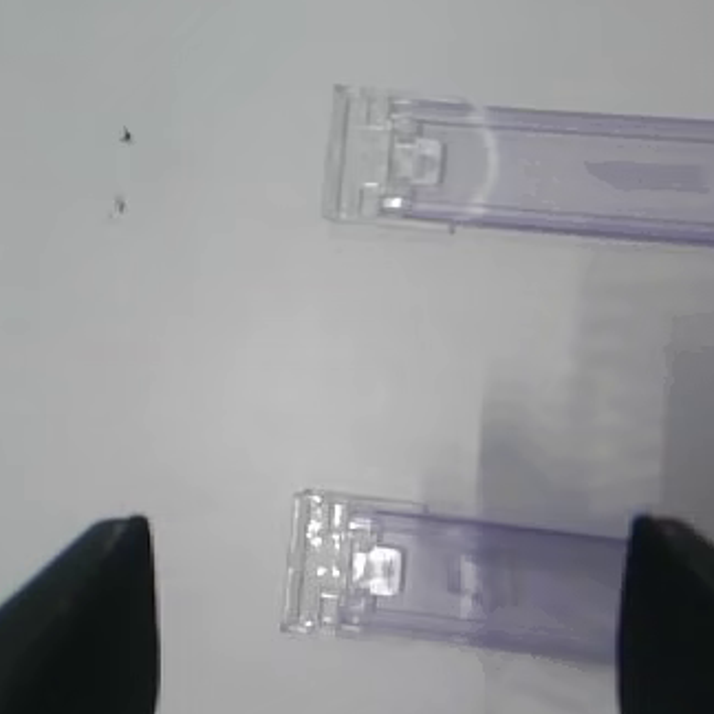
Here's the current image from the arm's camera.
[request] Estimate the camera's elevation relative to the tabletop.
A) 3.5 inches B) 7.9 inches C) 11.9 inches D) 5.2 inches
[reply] C
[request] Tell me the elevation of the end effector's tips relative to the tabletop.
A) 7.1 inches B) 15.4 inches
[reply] A
